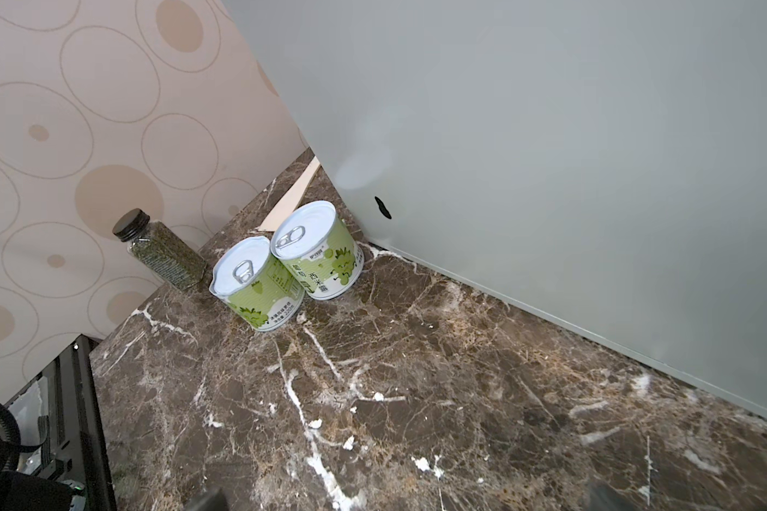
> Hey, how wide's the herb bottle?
About 2.1 inches
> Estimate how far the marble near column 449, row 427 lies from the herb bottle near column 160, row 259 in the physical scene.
About 17.0 inches
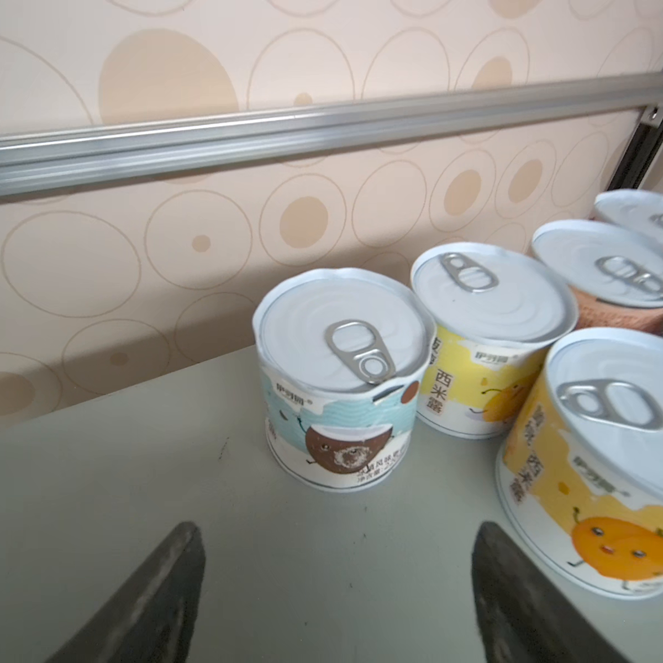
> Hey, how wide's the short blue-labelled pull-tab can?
About 2.4 inches
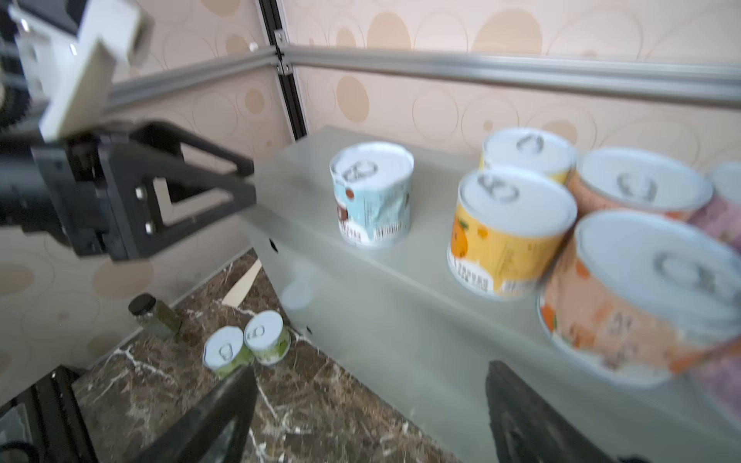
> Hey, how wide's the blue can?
About 2.6 inches
